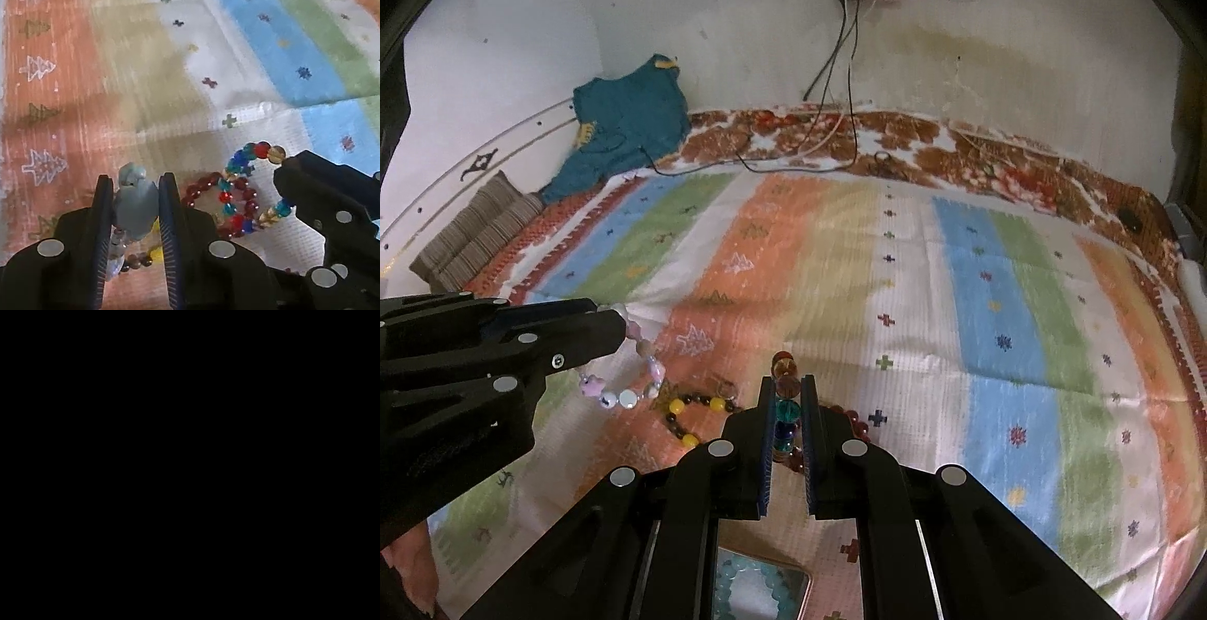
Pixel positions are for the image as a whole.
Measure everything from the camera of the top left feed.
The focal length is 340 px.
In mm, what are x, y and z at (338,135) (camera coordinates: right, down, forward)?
(178, -18, 375)

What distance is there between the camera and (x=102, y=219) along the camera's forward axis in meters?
0.095

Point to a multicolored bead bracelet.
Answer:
(249, 181)

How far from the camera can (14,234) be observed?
24.9cm

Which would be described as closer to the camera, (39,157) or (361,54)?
(39,157)

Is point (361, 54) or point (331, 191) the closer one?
point (331, 191)

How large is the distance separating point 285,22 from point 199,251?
475 mm

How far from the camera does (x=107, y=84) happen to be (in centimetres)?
35.2

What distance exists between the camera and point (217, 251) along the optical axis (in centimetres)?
8.2

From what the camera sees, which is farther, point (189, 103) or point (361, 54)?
point (361, 54)

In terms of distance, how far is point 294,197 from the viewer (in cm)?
15.5

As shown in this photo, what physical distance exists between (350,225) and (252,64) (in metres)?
0.321

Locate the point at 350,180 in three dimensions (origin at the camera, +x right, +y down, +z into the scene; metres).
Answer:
(0.076, 0.014, 0.146)

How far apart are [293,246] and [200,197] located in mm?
101

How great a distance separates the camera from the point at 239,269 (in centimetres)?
7.7

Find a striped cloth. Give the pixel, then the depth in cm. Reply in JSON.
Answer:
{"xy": [42, 49], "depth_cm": 35.7}

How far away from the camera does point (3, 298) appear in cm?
5.9

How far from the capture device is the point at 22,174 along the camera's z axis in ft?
0.916

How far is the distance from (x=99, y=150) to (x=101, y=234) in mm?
234
